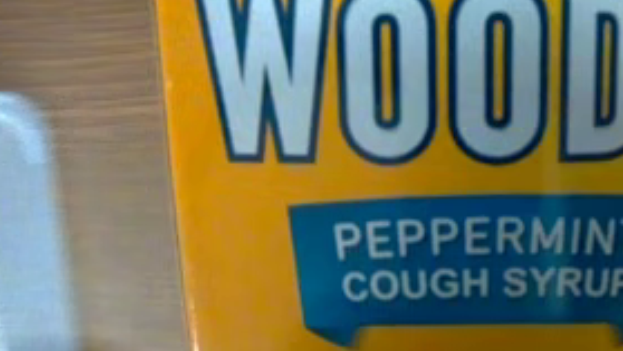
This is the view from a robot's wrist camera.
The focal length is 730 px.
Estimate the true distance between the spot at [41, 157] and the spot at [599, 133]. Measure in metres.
Roughly 0.311 m.
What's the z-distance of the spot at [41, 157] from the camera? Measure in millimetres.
Roughly 335 mm.
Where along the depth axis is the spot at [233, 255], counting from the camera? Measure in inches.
Roughly 2.6 in.
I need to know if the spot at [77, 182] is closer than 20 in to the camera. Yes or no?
Yes.
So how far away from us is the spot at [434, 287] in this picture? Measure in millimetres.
Roughly 61 mm.
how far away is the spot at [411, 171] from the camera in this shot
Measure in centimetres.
Roughly 6.0 cm.
